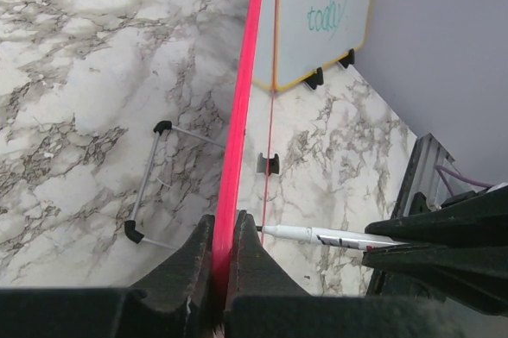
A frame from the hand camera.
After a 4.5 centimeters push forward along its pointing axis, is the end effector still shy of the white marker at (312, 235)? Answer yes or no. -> No.
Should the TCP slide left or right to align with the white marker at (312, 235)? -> right
